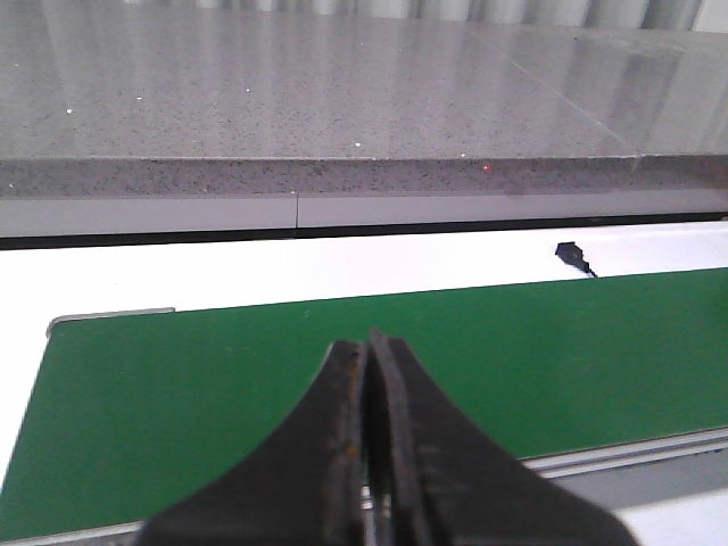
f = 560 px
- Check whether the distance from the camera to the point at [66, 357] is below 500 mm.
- Yep.
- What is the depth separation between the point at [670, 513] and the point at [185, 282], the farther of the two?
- Around 165 mm.
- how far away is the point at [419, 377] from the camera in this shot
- Around 100 mm.
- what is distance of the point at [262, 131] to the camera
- Around 595 mm.
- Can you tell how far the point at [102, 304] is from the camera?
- Around 494 mm.
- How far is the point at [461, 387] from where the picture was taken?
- Around 353 mm.
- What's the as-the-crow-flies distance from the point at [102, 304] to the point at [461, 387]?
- Around 325 mm.
